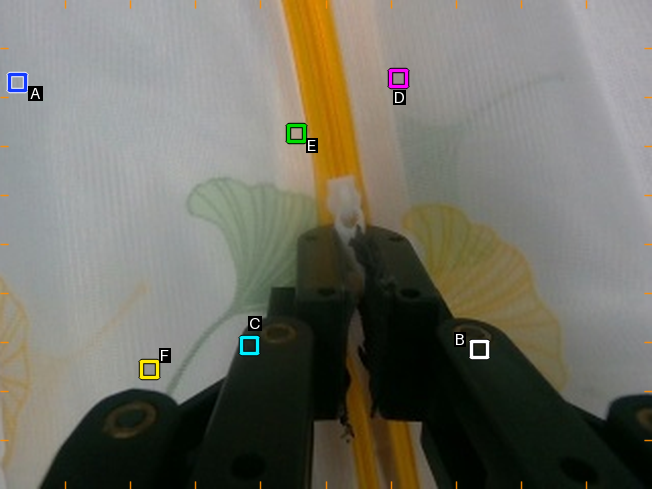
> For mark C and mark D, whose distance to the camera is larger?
mark D
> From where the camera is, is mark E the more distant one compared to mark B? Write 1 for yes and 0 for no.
1
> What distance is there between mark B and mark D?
~6.4 centimeters
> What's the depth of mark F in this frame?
~9.4 centimeters
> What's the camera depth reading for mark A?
~11.5 centimeters
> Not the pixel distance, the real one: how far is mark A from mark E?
~8.1 centimeters
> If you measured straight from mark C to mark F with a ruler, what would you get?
~4.2 centimeters
